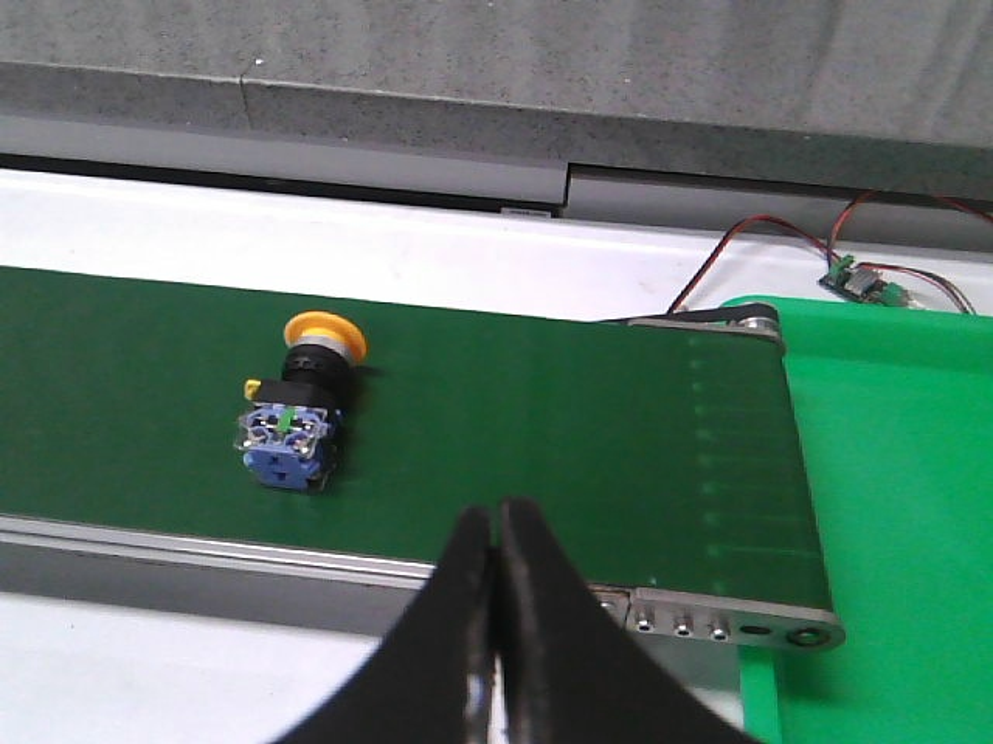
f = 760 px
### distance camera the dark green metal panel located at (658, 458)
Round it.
approximately 34 cm

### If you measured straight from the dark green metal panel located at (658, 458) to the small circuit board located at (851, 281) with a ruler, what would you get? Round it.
approximately 27 cm

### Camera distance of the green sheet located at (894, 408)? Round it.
approximately 45 cm

